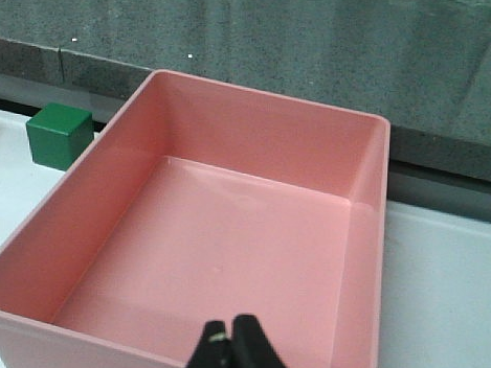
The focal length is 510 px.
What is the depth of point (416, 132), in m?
0.509
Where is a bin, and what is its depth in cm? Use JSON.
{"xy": [158, 366], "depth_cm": 28.1}
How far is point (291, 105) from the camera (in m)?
0.509
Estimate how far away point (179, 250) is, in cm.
47.6
